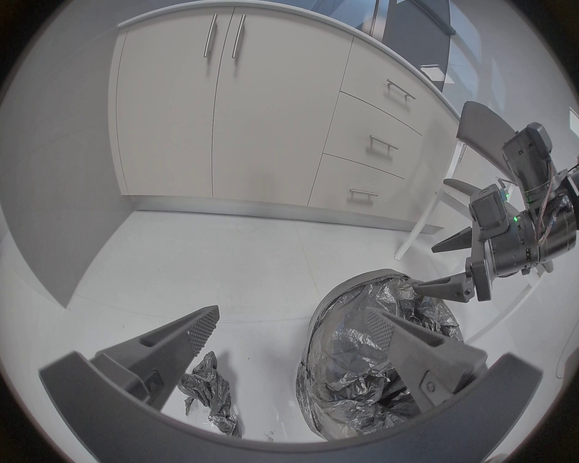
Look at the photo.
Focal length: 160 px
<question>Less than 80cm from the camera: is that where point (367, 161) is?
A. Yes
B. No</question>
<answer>A</answer>
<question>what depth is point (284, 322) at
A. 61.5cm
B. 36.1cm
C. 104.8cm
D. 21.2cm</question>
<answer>B</answer>
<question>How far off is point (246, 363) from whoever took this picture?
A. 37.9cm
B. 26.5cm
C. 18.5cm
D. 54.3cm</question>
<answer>B</answer>
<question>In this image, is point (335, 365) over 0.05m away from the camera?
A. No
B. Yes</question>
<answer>B</answer>
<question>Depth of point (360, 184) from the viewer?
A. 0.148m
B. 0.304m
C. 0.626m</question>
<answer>C</answer>
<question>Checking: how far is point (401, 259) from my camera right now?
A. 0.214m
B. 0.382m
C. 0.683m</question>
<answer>C</answer>
